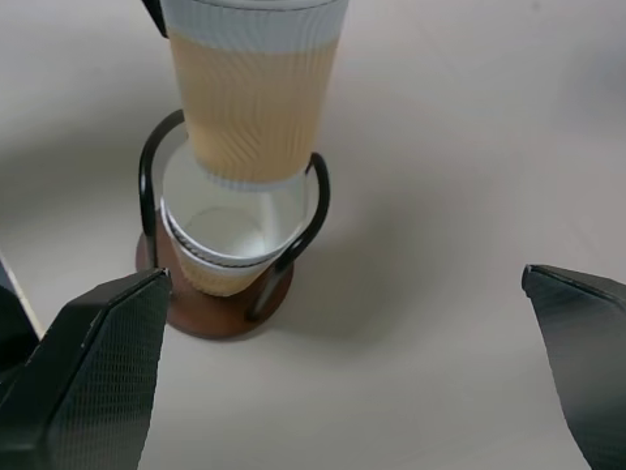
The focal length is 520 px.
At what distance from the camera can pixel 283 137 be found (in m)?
0.203

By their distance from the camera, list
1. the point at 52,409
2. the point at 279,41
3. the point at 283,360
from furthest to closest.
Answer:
the point at 283,360 > the point at 279,41 > the point at 52,409

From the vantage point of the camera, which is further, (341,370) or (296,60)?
(341,370)

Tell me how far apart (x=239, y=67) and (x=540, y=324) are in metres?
0.124

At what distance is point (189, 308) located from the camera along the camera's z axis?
1.101 ft

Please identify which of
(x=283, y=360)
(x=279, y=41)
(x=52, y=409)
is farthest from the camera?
(x=283, y=360)

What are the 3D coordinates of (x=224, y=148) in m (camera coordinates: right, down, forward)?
(-0.035, -0.035, 0.205)

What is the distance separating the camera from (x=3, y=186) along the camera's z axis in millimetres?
342

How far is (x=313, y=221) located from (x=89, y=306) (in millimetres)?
180

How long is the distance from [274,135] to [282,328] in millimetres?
184

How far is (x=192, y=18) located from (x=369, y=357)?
0.264 metres

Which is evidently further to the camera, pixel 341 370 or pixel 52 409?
pixel 341 370

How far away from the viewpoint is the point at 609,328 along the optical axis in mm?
77

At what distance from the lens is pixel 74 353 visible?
65 mm

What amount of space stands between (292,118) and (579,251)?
1.175ft

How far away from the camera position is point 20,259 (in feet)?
1.082

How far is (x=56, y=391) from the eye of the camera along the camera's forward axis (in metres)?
0.060

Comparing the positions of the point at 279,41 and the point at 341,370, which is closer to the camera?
the point at 279,41

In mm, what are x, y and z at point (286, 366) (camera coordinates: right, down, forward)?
(-18, 88, 345)

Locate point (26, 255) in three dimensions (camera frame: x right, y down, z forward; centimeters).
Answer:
(-18.8, 1.3, 33.1)

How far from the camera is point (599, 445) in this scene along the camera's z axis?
79 millimetres

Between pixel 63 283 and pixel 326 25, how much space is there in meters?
0.253

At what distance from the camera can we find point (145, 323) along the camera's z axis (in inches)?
3.46
